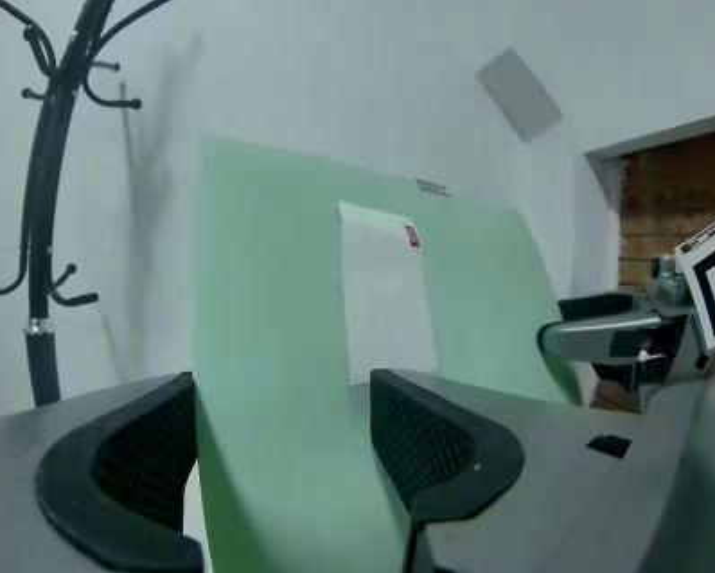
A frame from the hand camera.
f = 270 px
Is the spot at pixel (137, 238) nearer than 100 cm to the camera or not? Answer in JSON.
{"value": true}
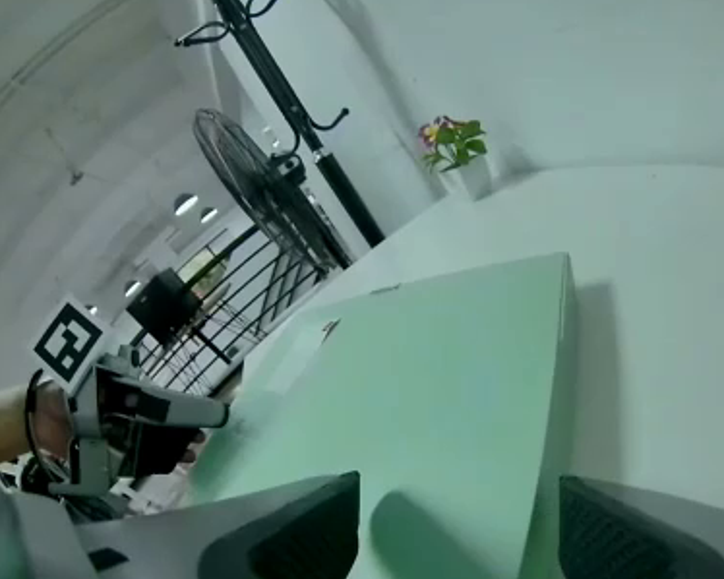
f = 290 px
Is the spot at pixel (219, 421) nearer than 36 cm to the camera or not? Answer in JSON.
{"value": true}
